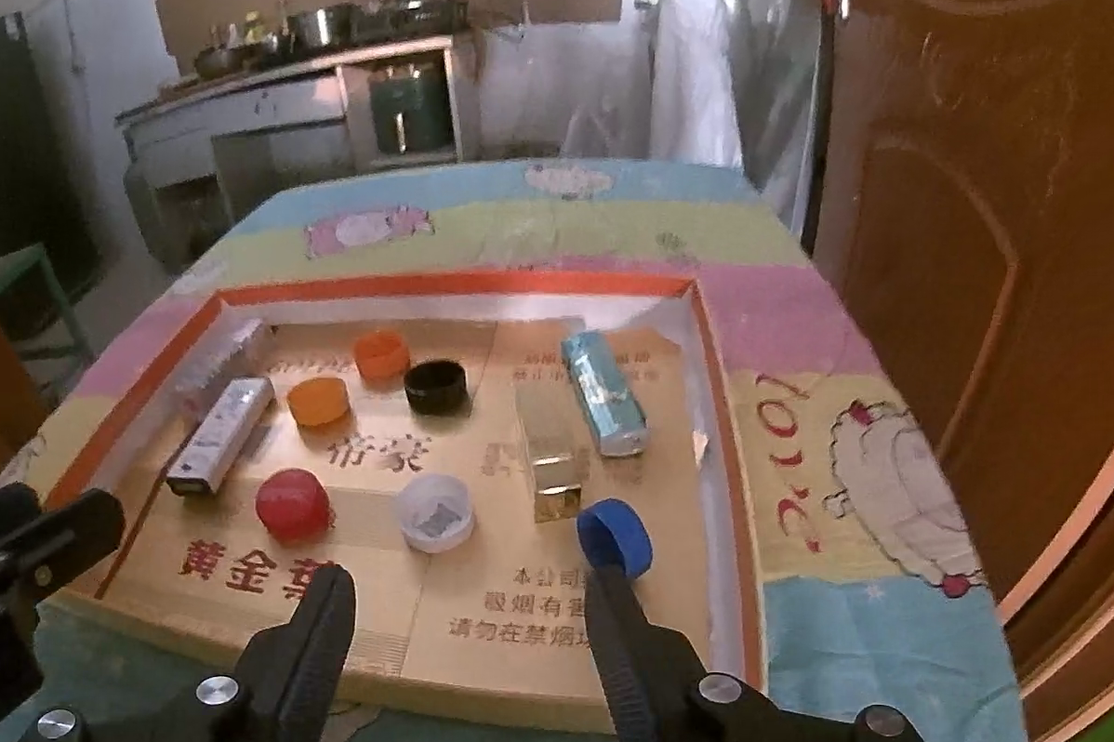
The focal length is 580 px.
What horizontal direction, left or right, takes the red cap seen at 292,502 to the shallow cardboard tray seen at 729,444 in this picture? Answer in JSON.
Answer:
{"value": "right"}
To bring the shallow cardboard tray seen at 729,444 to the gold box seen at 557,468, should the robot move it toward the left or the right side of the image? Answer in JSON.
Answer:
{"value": "left"}
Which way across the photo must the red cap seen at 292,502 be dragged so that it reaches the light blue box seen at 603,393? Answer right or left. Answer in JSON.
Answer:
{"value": "right"}
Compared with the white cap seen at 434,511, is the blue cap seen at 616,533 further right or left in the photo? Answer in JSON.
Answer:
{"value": "right"}
